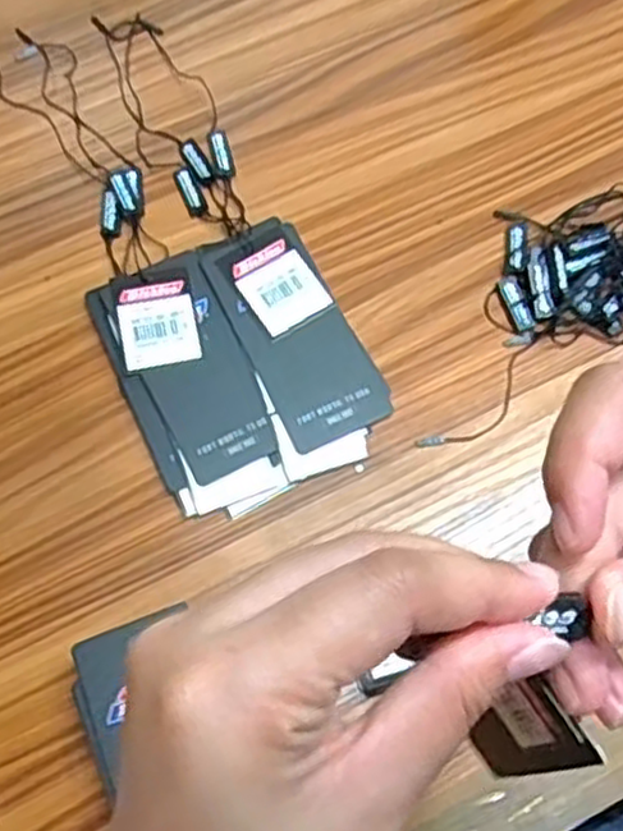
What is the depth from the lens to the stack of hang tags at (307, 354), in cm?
41.2
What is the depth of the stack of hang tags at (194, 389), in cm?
40.4
